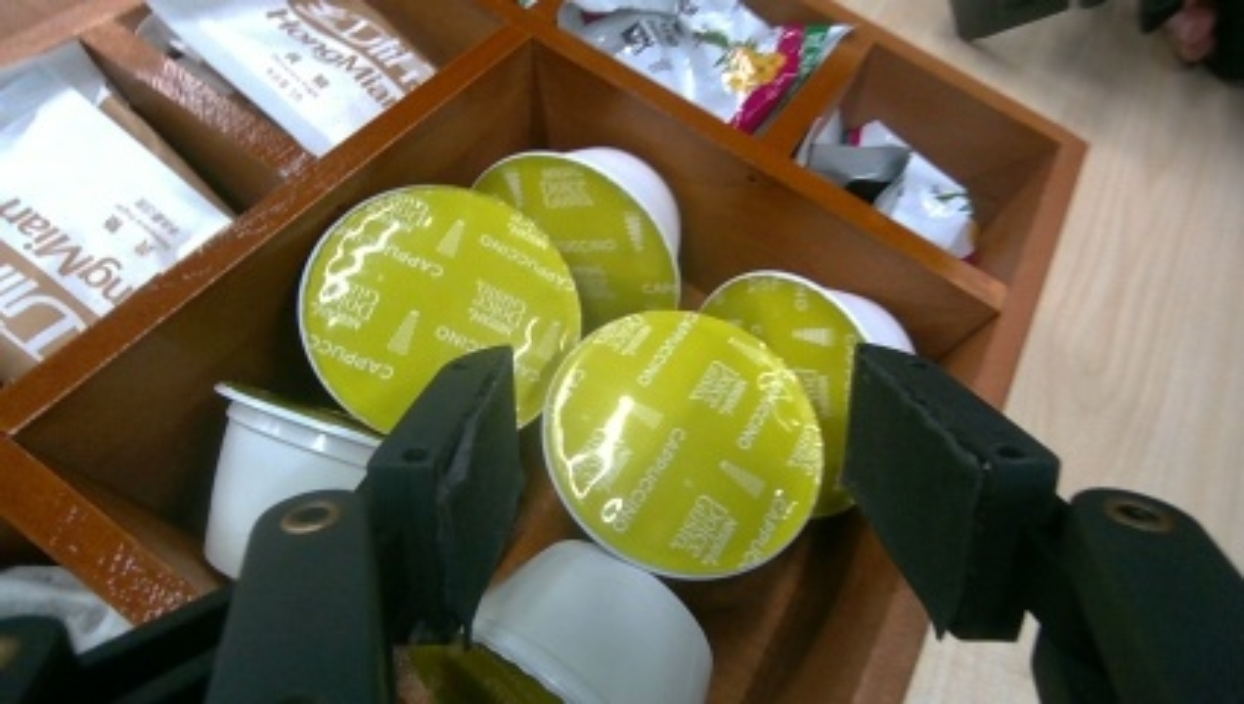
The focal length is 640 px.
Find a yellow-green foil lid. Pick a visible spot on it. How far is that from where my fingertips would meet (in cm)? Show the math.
Where the fingertips would meet: pixel (676, 394), depth ≈ 11.4 cm
Yellow-green foil lid: pixel (679, 426), depth ≈ 11.5 cm
Ahead = object depth − fingertip depth = 11.5 − 11.4 = 0.1 cm
Right of the fingertips ≈ 0.1 cm
Down from the fingertips ≈ 0.6 cm
Distance = √(ahead² + right² + down²) = √(0.1² + 0.1² + 0.6²) = 0.6 cm
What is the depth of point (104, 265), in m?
0.119
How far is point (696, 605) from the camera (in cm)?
13.9
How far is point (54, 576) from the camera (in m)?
0.091
